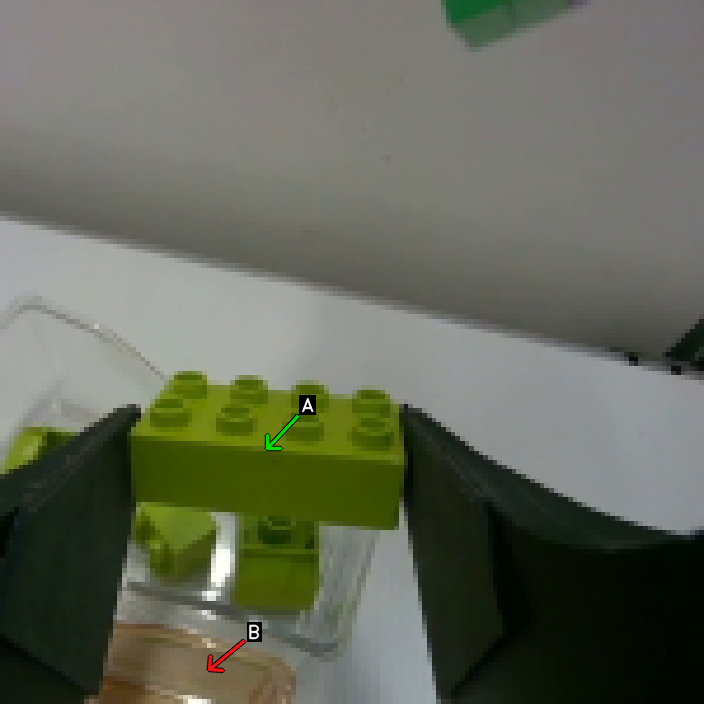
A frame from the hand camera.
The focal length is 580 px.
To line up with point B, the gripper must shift left.
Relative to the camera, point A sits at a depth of one hundred twenty-nine millimetres.
